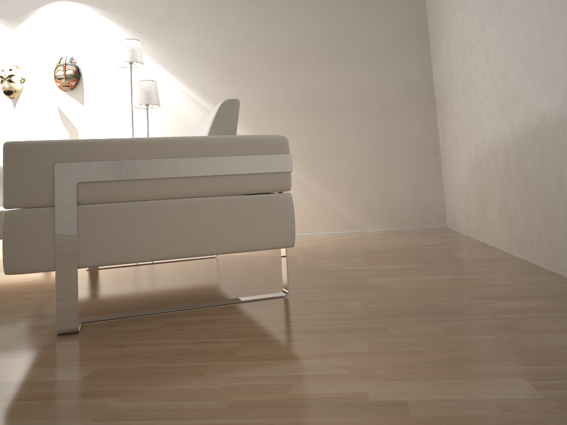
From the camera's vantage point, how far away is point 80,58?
15.4 feet

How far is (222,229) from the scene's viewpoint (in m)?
1.74

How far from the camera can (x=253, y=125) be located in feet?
14.8

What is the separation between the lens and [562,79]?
68.8 inches

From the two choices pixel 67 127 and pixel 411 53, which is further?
pixel 67 127

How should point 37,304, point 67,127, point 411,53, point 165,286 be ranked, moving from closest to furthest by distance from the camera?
1. point 37,304
2. point 165,286
3. point 411,53
4. point 67,127

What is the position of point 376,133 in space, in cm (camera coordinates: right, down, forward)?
(79, -66, 438)

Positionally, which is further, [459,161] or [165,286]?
[459,161]

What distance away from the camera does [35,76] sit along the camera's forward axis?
476cm

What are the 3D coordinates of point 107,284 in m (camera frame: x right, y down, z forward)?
(-0.82, 0.33, 2.52)

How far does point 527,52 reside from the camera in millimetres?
2044

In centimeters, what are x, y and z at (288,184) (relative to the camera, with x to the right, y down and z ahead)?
(2, -10, 181)

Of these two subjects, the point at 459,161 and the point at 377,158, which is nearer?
the point at 459,161

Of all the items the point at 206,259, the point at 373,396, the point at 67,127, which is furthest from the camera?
the point at 67,127

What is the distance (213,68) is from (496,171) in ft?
8.97

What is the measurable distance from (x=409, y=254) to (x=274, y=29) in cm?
255

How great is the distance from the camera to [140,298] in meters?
2.12

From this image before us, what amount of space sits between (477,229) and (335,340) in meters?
2.23

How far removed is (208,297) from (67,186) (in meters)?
0.70

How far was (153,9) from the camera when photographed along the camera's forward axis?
4.59 m

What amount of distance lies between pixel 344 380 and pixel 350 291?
0.90m

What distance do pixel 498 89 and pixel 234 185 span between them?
152 centimetres

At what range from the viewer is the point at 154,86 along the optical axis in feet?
13.1
